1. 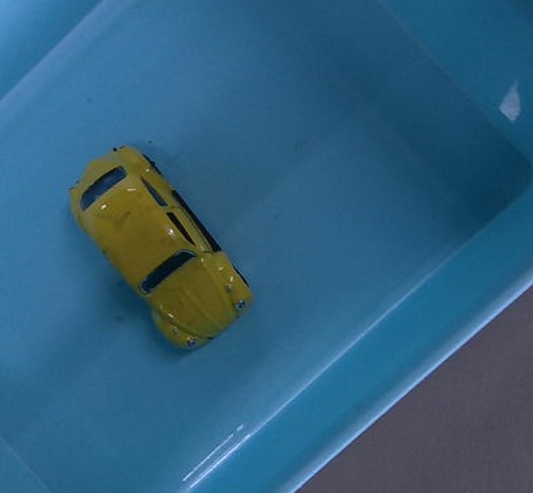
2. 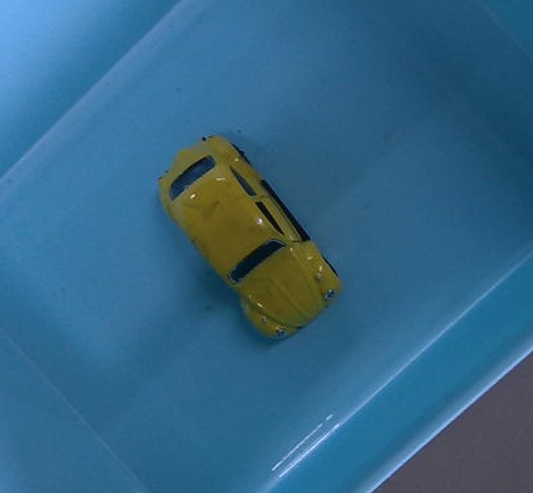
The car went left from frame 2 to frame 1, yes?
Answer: yes
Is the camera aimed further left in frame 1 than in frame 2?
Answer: no
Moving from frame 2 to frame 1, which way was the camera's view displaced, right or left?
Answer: right
